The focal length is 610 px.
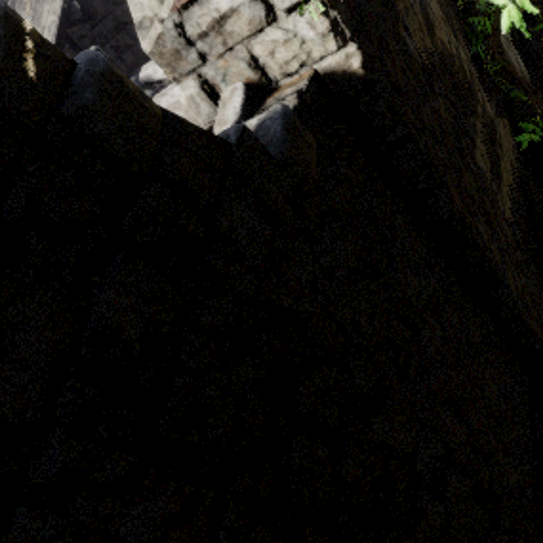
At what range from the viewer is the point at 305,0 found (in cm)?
393

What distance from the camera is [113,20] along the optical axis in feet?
51.9

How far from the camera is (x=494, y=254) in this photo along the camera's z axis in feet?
18.9

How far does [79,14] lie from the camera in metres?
8.92

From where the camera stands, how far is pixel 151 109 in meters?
2.78

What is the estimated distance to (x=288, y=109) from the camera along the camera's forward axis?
12.1 ft
